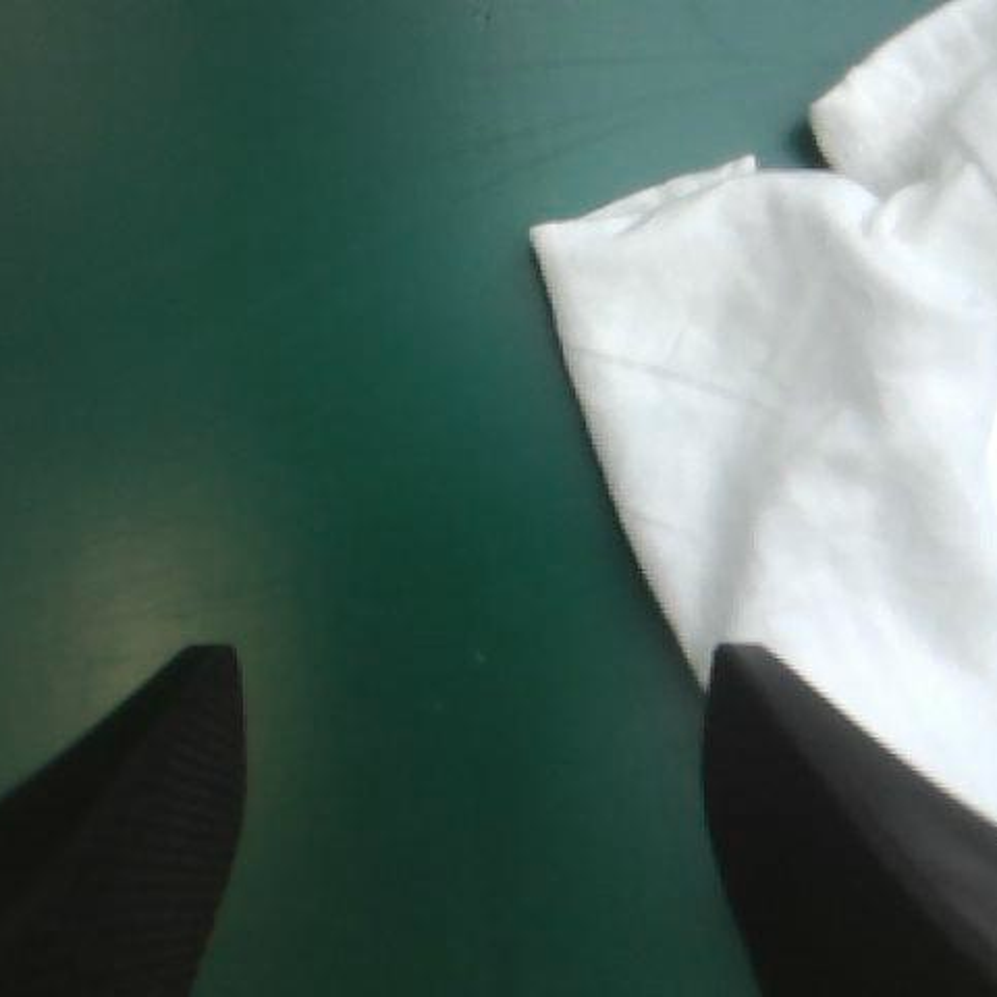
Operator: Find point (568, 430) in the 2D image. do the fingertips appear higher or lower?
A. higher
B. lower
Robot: B.
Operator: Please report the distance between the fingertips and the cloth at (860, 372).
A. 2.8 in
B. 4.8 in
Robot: B.
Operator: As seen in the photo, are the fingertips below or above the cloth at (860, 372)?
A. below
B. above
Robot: A.
